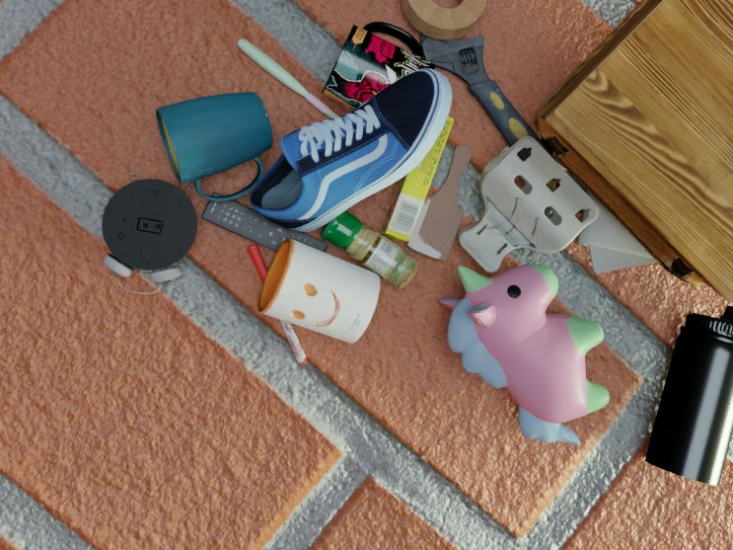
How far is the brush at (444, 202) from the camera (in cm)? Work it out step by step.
Edge pixels: (468, 147), (426, 256)
Physical size across the line of sight ≈ 13.3 cm
Apparent size = √((468 - 426)² + (256 - 147)²) = 117 px
Focal length ≈ 910 px
Depth = focal length · physical size / apparent size = 910 · 13.3 / 117 = 103.4 cm
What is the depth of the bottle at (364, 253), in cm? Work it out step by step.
Edge pixels: (328, 223), (413, 278)
Physical size across the line of sight ≈ 11.1 cm
Apparent size = √((413 - 328)² + (278 - 223)²) = 101 px
Depth = focal length · physical size / apparent size = 910 · 11.1 / 101 = 100.0 cm
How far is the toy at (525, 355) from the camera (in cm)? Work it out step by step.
Edge pixels: (459, 266), (592, 412)
Physical size across the line of sight ≈ 21.8 cm
Apparent size = √((592 - 459)² + (412 - 266)²) = 197 px
Depth = focal length · physical size / apparent size = 910 · 21.8 / 197 = 100.7 cm
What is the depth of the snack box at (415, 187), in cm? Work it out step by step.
Edge pixels: (447, 117), (399, 241)
Physical size across the line of sight ≈ 14.9 cm
Apparent size = √((447 - 399)² + (241 - 117)²) = 133 px
Depth = focal length · physical size / apparent size = 910 · 14.9 / 133 = 101.9 cm
